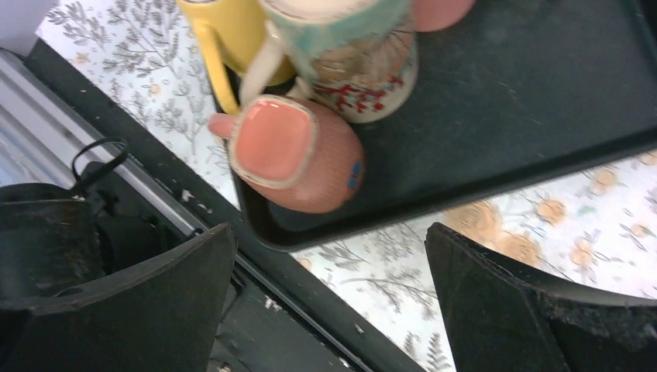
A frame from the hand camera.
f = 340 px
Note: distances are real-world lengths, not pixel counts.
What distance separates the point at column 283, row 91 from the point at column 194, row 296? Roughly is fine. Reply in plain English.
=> They're about 22 centimetres apart.
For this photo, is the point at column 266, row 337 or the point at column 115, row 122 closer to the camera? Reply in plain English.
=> That's the point at column 266, row 337.
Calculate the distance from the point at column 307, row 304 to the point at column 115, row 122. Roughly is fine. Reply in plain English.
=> 26 centimetres or so.
